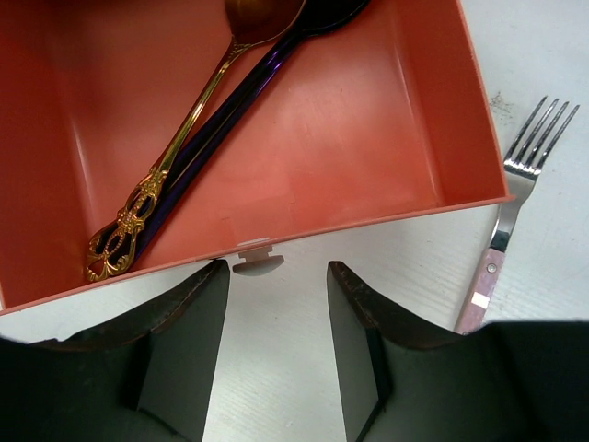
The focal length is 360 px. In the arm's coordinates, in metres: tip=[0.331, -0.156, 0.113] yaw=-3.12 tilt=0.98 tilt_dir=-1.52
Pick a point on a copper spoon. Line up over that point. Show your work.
Copper spoon: pixel (259, 22)
Spot straight below the gripper: (289, 264)
Gap right in the picture: about -0.010 m
Gap up in the picture: about 0.118 m
Picture right, in the arm's axes = (cos(yaw), sin(yaw)) = (cos(-3.12), sin(-3.12)) = (-1.000, -0.022)
Picture up, in the arm's axes = (-sin(yaw), cos(yaw)) = (0.022, -1.000)
Move = gap right * picture right + gap up * picture up = -0.010 * (-1.000, -0.022) + 0.118 * (0.022, -1.000) = (0.013, -0.118) m
New position = tip + move = (0.331, -0.156) + (0.013, -0.118) = (0.344, -0.274) m
Length of the move = sqrt(0.013^2 + (-0.118)^2) = 0.119 m
Lined up already (within 0.02 m)? 0.119 >= 0.02, so no
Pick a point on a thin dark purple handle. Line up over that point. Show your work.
Thin dark purple handle: pixel (203, 145)
Spot straight below the gripper: (289, 264)
Gap right in the picture: about -0.039 m
Gap up in the picture: about 0.060 m
Picture right, in the arm's axes = (cos(yaw), sin(yaw)) = (cos(-3.12), sin(-3.12)) = (-1.000, -0.022)
Picture up, in the arm's axes = (-sin(yaw), cos(yaw)) = (0.022, -1.000)
Move = gap right * picture right + gap up * picture up = -0.039 * (-1.000, -0.022) + 0.060 * (0.022, -1.000) = (0.040, -0.059) m
New position = tip + move = (0.331, -0.156) + (0.040, -0.059) = (0.371, -0.215) m
Length of the move = sqrt(0.040^2 + (-0.059)^2) = 0.071 m
Lined up already (within 0.02 m)? 0.071 >= 0.02, so no
